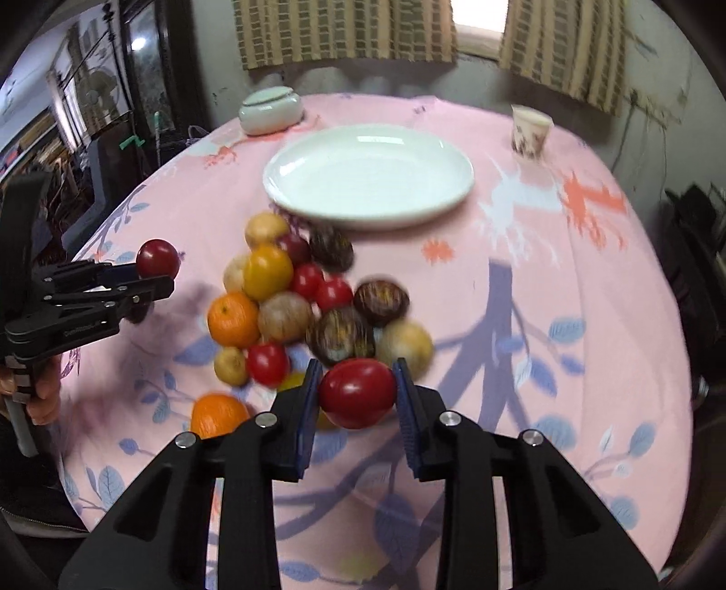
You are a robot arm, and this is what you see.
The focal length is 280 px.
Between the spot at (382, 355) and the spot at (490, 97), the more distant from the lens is the spot at (490, 97).
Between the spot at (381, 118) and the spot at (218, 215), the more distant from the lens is the spot at (381, 118).
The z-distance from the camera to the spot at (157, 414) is 170 mm.
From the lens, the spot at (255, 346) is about 183 mm away.
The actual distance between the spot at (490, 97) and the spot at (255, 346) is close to 1137 mm.
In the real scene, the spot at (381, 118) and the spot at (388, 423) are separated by 527 mm, point to point.
